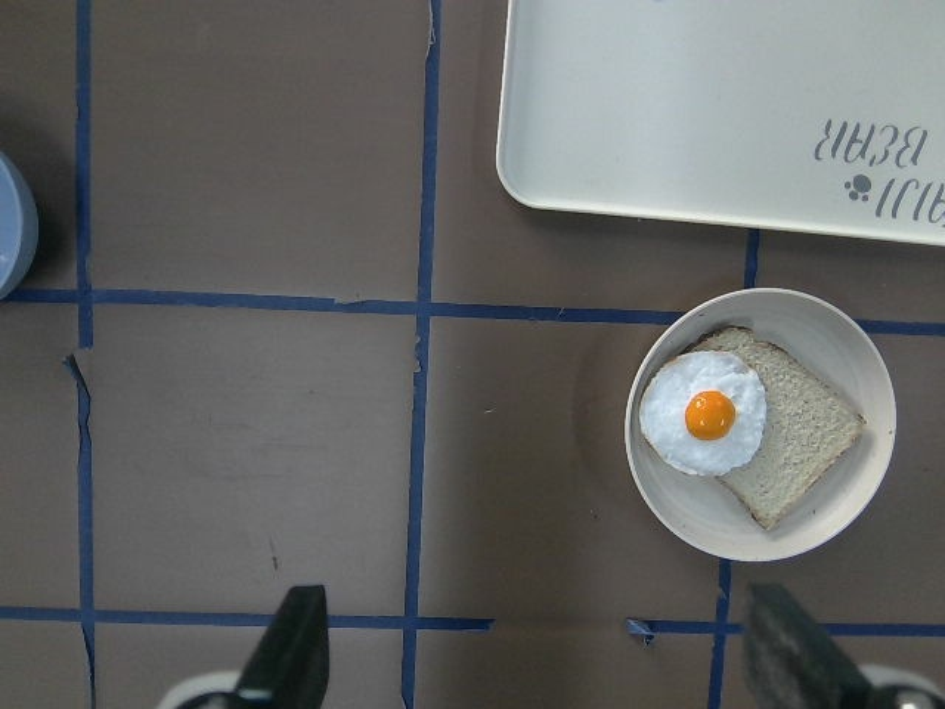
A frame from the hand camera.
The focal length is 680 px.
Would the NumPy slice img[:, img.shape[1] // 2:] include the egg @ (703, 405)?
yes
If the two vertical halves of the frame changed places, would the egg @ (703, 405) be found to the right of the centre line?
no
